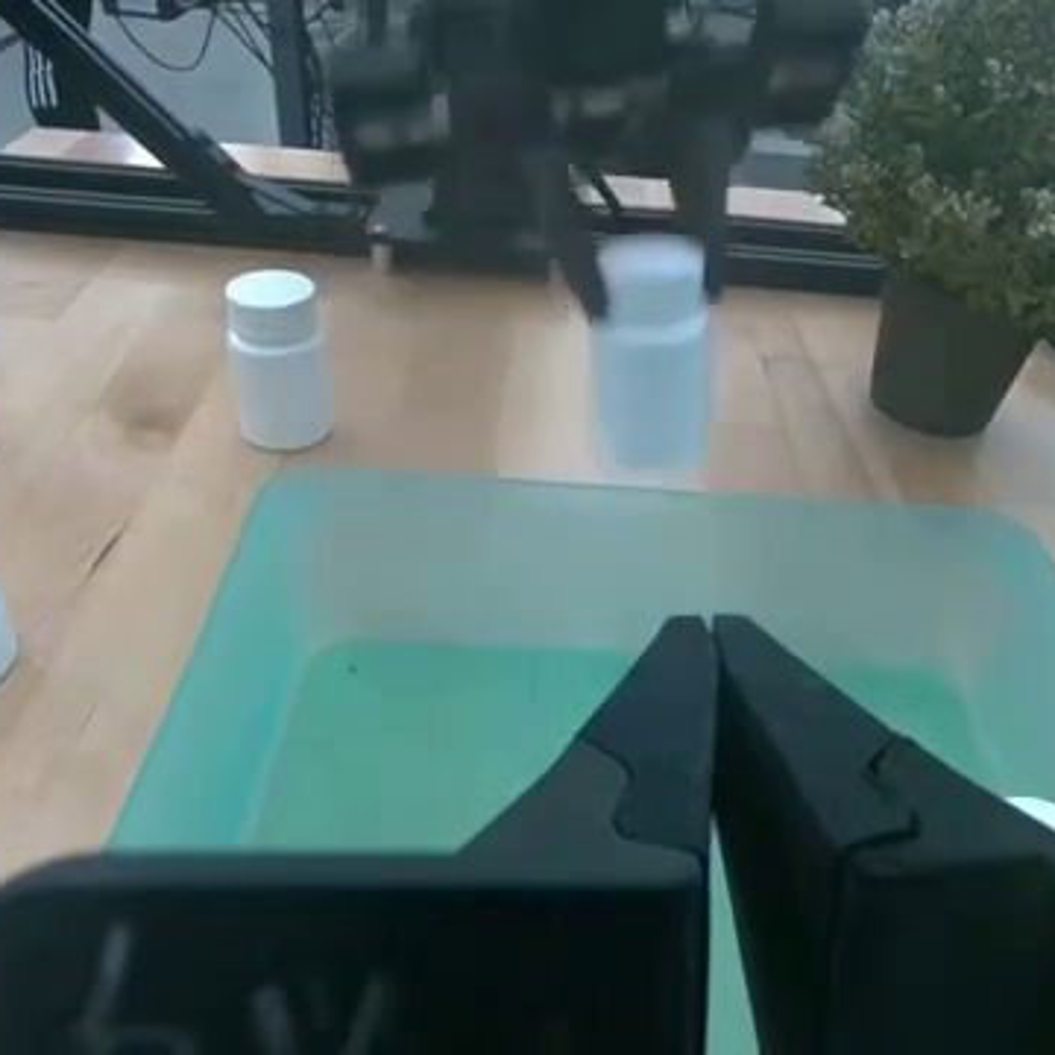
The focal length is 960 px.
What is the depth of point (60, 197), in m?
0.574
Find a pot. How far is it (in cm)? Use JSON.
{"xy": [950, 350], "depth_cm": 45.8}
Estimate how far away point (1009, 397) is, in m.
0.539
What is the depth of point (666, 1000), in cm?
3.6
